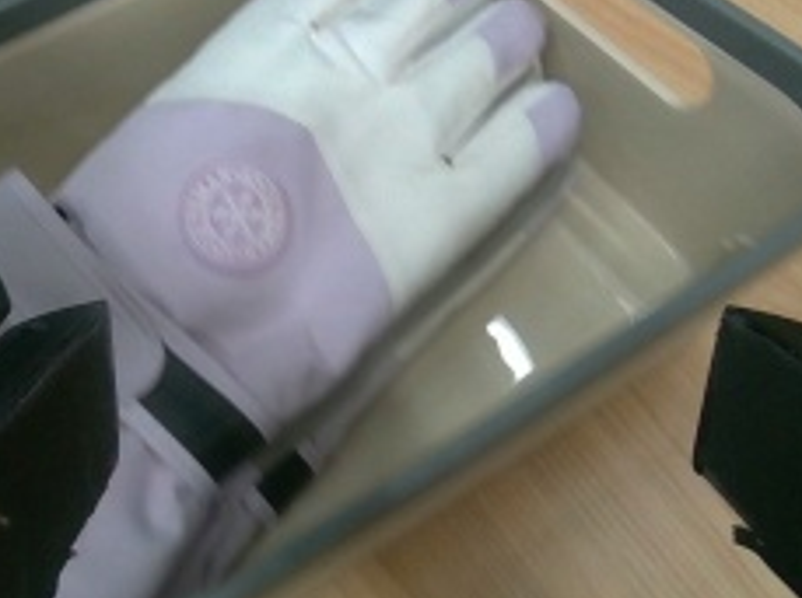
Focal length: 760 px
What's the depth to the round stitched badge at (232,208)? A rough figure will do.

20 cm

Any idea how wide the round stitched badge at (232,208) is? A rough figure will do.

3 cm

